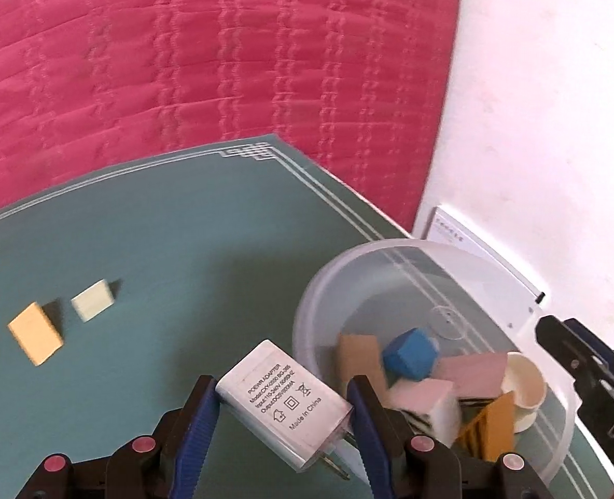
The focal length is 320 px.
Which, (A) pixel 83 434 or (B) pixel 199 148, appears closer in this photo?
(A) pixel 83 434

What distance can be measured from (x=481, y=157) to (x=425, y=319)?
2.228 feet

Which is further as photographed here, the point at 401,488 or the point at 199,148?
the point at 199,148

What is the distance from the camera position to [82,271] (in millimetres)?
248

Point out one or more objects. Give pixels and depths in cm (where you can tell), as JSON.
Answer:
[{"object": "teal-green table", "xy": [159, 246], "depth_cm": 28.6}, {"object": "blue faceted block", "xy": [411, 353], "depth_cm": 19.2}, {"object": "clear round plastic bowl", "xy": [310, 297]}, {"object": "flat orange block", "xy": [35, 334], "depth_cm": 16.9}, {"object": "cream block", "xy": [92, 300], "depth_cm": 20.4}, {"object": "white rectangular plastic power adapter", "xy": [284, 404], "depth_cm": 9.7}]

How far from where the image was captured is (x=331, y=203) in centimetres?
37.6

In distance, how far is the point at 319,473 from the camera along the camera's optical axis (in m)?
0.15

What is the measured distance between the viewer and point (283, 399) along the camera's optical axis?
3.86 inches

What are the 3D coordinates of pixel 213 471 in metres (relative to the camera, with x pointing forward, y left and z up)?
(0.139, 0.051, -0.121)

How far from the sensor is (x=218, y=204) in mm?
352

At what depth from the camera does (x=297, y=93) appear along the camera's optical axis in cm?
54.2

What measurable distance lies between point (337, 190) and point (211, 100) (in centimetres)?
26.8

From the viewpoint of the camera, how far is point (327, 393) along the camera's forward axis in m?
0.10

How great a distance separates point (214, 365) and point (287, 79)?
50.3cm

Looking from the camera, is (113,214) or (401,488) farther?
(113,214)

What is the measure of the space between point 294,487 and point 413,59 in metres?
0.78

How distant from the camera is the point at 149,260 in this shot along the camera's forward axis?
0.27 metres

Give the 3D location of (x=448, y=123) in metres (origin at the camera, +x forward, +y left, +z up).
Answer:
(0.777, -0.390, 0.360)
